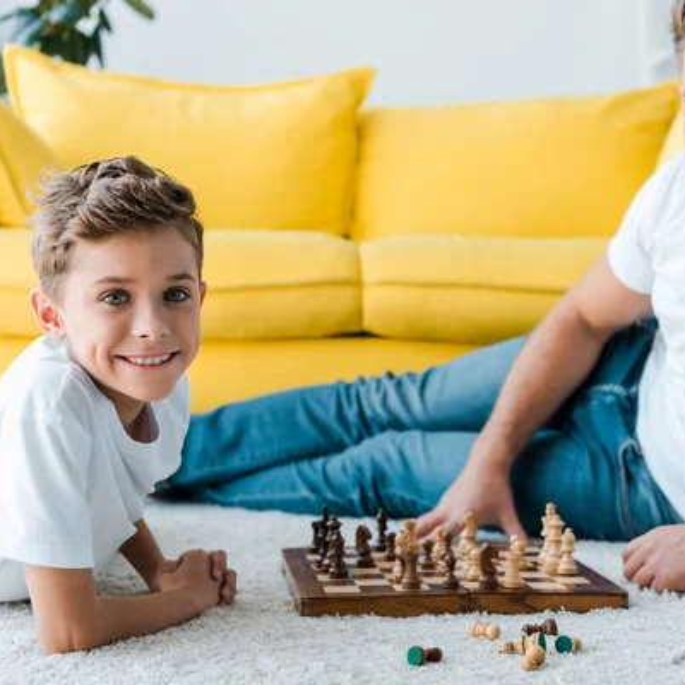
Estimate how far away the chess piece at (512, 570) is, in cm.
162.2
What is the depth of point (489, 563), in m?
1.604
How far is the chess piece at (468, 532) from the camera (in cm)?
186.0
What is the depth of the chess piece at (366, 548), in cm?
177.1
